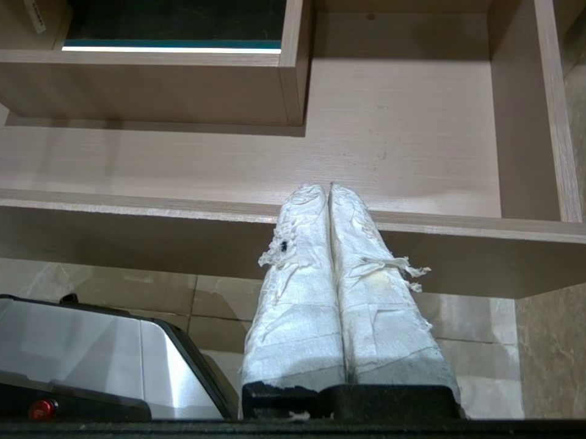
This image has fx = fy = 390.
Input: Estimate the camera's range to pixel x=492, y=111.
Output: 516 mm
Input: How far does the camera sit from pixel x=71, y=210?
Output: 290 mm
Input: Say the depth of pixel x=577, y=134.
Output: 531 mm
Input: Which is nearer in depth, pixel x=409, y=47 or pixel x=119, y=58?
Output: Pixel x=119, y=58
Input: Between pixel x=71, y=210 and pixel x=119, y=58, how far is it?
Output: 233 mm
